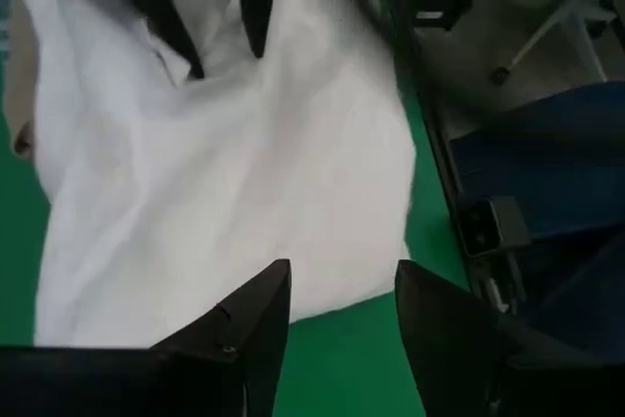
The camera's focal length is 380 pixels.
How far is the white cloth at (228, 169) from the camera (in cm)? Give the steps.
True span ≈ 22.4 cm
Edge pixels: (38, 174), (413, 165)
Span in the image = √((413 − 38)² + (174 − 165)²) = 375 px
Depth = focal length × true span ÷ span in the image = 380 × 22.4 ÷ 375 = 22.7 cm
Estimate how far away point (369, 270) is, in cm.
25.7
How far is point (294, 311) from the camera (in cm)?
24.5
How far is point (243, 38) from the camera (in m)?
0.22
